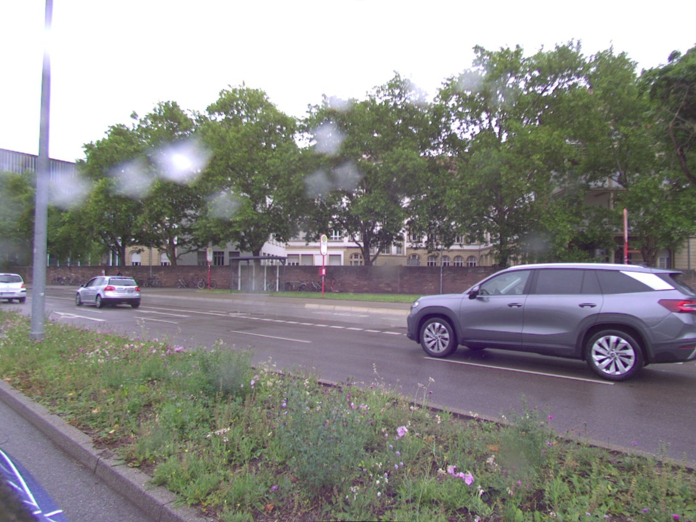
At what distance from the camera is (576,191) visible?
38724 mm

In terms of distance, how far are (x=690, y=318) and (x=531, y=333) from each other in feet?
6.51

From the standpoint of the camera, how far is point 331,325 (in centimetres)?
1423

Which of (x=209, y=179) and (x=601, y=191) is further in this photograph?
(x=601, y=191)

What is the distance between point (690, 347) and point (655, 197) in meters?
27.9

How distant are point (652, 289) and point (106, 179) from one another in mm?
40697

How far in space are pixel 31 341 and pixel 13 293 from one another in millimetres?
17000

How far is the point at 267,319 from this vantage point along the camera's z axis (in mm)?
15813

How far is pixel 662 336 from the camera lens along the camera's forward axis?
5544mm

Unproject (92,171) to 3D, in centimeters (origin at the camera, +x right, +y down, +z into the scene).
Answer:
(-2263, -771, 3913)

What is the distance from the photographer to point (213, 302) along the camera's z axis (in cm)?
2640

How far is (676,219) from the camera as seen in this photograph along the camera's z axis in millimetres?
26965

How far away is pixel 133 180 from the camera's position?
3818 centimetres

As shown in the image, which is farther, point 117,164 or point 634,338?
point 117,164

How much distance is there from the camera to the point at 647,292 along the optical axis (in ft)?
18.9

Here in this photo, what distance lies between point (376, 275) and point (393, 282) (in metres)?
1.47

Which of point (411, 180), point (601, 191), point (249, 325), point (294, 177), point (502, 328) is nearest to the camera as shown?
point (502, 328)

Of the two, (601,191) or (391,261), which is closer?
(601,191)

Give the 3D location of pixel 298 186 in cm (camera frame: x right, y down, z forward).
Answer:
(-346, -511, 3063)

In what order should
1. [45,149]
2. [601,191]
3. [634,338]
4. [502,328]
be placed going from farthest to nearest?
[601,191] → [45,149] → [502,328] → [634,338]

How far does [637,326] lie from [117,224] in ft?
144

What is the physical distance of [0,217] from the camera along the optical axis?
206ft

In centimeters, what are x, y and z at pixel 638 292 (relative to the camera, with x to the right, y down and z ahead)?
(395, 41, 577)
